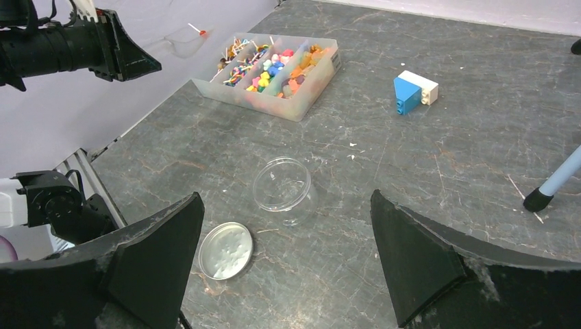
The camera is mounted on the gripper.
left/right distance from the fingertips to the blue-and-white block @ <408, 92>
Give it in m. right 0.189 metres
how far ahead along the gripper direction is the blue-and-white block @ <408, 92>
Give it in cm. 29.9 centimetres
